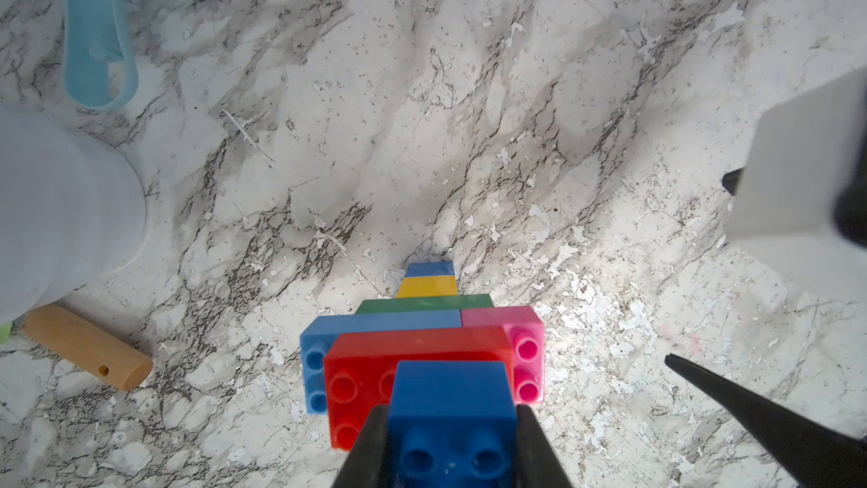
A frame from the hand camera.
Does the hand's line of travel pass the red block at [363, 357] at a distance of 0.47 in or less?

Nope.

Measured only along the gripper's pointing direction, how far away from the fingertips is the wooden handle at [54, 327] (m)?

0.111 m.

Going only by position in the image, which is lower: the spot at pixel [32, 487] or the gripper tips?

The spot at pixel [32, 487].

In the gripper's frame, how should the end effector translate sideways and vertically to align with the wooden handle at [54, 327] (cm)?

Left: 25.9 cm, down: 6.9 cm.

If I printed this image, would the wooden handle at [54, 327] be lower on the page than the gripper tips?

Nope.

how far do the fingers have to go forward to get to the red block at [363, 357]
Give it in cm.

1.0 cm.

